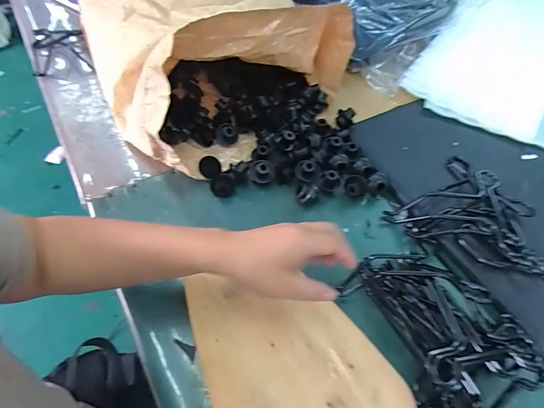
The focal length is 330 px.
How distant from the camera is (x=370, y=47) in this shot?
2.425 feet

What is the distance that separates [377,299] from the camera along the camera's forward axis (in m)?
0.468

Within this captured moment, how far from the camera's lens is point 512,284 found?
1.586 feet

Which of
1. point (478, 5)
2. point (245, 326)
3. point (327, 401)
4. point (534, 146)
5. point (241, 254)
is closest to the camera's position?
point (241, 254)

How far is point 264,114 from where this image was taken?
0.628 metres

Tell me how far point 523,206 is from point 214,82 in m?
0.621

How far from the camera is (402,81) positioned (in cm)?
72.8

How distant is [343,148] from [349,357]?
34.5cm

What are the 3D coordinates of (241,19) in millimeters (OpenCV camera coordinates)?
(-44, -264, 477)

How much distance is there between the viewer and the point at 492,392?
0.400 metres

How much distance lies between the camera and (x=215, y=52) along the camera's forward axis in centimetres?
52.4

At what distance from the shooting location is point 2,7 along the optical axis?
1832 millimetres

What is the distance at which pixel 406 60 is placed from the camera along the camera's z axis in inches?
30.18

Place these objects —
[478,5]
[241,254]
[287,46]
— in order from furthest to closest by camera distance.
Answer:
[478,5], [287,46], [241,254]

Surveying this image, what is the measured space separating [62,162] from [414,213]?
162.0 cm

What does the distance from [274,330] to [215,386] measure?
0.096m

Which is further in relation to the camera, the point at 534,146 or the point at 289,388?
the point at 534,146

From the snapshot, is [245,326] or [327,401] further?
[245,326]

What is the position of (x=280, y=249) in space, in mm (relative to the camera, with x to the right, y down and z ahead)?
(8, 47, 342)

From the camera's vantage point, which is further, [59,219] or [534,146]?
[534,146]

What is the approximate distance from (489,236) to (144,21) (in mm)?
710

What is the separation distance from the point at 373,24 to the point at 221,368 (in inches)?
29.73

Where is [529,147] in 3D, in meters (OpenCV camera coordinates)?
(0.493, -0.108, 0.638)
